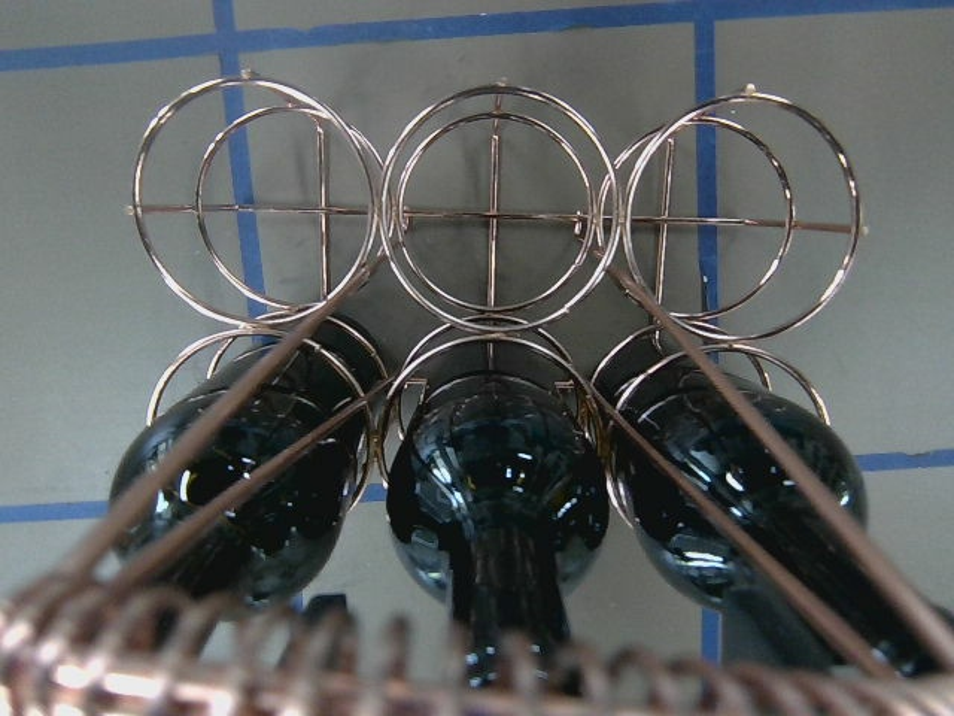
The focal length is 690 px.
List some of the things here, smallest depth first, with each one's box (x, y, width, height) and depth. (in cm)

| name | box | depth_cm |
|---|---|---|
| dark glass bottle | [110, 322, 267, 285] | 19.1 |
| dark glass bottle | [388, 371, 220, 315] | 19.3 |
| dark glass bottle | [613, 361, 319, 313] | 23.8 |

